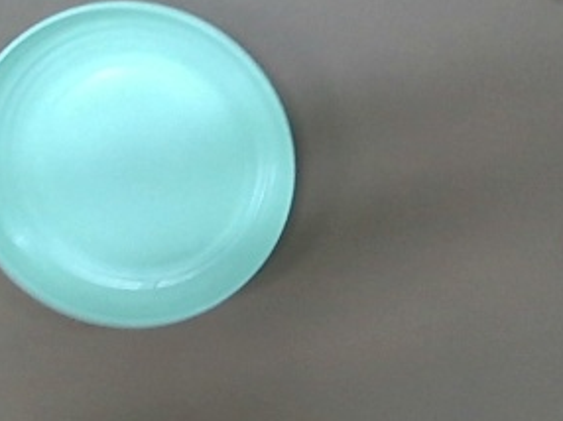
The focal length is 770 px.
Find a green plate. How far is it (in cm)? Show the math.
Pixel: (126, 152)
Opposite edges: (53, 17), (201, 312)
Span in pixels = sqrt((201 - 53)**2 + (312 - 17)**2) = 330 px
Real span ~ 19.7 cm
Depth = focal length * real span / span in pixels = 770 * 19.7 / 330 = 46.0 cm
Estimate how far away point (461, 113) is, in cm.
47.6
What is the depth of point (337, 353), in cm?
51.1
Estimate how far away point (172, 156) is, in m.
0.467
